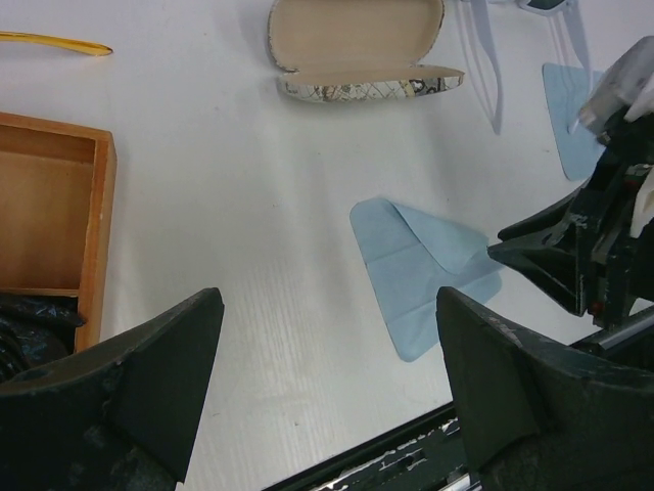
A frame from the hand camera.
[INFO] the wooden tray at x=57, y=166 distance along gripper axis: 11.0 cm
[INFO] claw tip to the light blue cloth at x=416, y=253 distance: 21.0 cm
[INFO] end effector lateral offset to the wooden tray at x=57, y=166: 16.3 cm left
